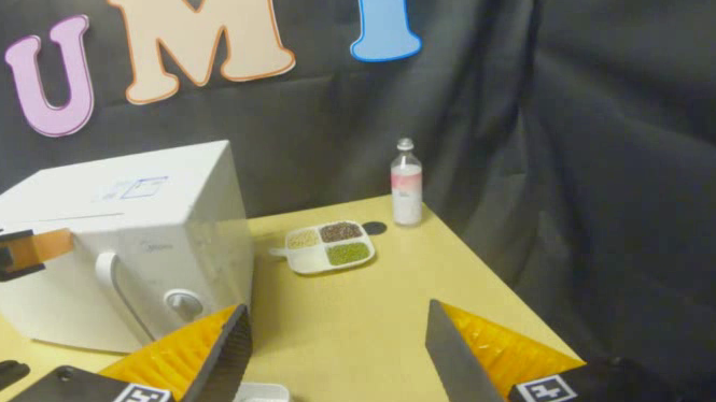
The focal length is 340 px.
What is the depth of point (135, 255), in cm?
28.7
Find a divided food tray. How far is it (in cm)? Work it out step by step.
Location: (328, 246)
Edges: (281, 256), (371, 240)
Span in pixels = sqrt((371 - 281)^2 + (256 - 240)^2) = 91 px
Physical span: about 16.4 cm
Distance = focal length * physical span / span in pixels = 340 * 16.4 / 91 = 61.3 cm
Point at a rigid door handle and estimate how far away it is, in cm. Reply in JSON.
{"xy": [107, 267], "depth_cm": 26.5}
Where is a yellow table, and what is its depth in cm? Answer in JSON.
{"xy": [354, 352], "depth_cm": 37.1}
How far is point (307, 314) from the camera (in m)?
0.451
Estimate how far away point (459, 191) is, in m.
0.848
